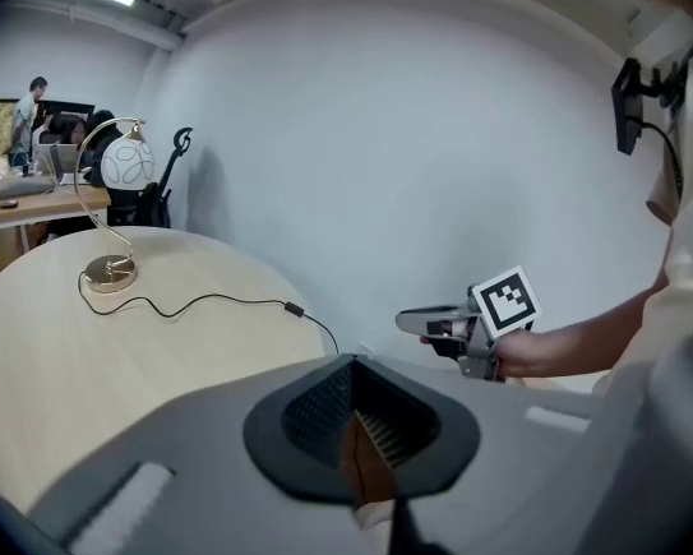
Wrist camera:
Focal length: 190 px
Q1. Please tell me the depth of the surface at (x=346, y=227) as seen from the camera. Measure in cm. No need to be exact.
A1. About 90 cm

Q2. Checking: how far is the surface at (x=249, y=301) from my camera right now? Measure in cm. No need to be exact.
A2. About 52 cm

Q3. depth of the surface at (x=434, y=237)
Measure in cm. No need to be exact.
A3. About 78 cm

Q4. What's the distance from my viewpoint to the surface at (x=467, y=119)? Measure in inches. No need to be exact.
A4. About 23 in

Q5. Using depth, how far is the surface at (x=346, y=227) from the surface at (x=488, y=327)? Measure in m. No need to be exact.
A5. About 0.78 m

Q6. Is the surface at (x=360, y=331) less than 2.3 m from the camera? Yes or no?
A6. Yes

